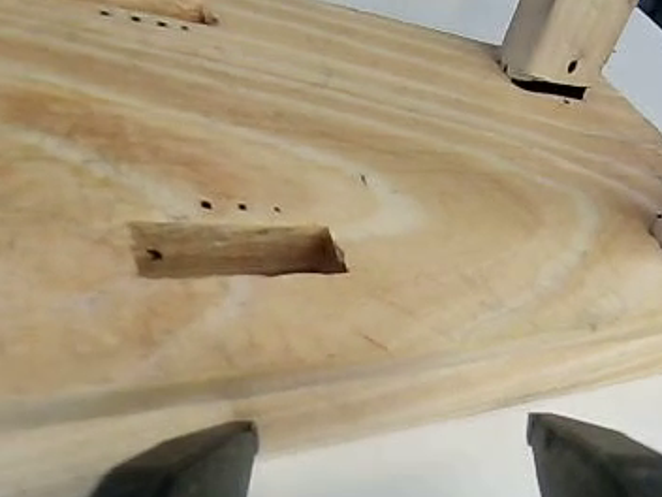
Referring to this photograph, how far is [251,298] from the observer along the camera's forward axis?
115 millimetres

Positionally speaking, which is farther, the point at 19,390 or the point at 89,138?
the point at 89,138

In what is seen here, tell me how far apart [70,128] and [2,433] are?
6.7cm

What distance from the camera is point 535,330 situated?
0.424ft

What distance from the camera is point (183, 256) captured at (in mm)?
121

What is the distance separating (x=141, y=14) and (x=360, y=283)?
4.26 inches

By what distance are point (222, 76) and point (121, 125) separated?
0.038 metres

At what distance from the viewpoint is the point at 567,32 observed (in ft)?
0.743

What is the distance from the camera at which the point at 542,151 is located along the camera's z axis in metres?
0.200

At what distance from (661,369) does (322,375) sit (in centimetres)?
12.6

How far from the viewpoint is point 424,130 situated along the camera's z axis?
184 mm

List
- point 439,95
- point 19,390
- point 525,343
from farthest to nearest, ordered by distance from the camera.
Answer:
1. point 439,95
2. point 525,343
3. point 19,390

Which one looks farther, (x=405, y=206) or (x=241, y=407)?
(x=405, y=206)

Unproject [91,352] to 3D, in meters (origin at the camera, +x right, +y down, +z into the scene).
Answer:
(-0.039, 0.017, 0.098)

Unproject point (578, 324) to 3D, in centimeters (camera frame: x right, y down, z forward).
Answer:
(6.2, 1.8, 13.5)

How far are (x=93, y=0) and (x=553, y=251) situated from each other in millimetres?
151

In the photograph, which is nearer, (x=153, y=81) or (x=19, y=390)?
(x=19, y=390)

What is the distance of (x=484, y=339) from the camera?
123 mm

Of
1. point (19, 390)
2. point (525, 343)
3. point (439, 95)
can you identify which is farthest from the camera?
point (439, 95)

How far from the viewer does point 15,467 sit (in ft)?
0.311

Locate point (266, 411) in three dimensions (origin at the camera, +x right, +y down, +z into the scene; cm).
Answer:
(-1.2, 3.0, 10.6)

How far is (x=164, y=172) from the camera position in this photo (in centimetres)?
13.0

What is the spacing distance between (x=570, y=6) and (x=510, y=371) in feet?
0.501
